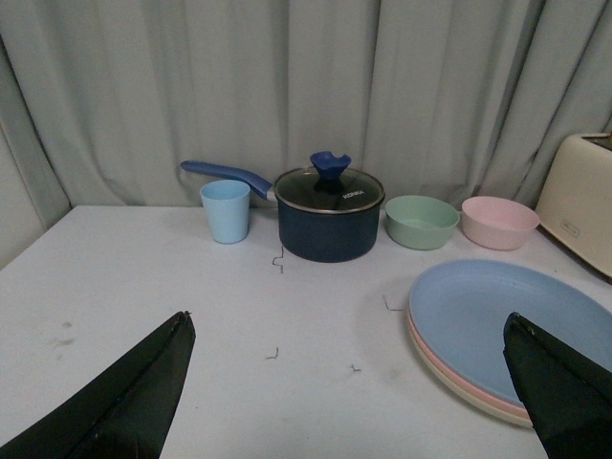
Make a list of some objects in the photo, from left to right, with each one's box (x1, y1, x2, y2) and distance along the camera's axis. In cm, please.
- gray curtain: [0, 0, 612, 207]; 59.5 cm
- light blue cup: [200, 180, 251, 244]; 56.3 cm
- dark blue pot: [278, 201, 380, 263]; 54.4 cm
- green bowl: [385, 196, 460, 251]; 66.8 cm
- blue plate: [409, 260, 612, 406]; 46.6 cm
- pink bowl: [462, 196, 539, 251]; 67.3 cm
- cream toaster: [536, 134, 612, 278]; 58.8 cm

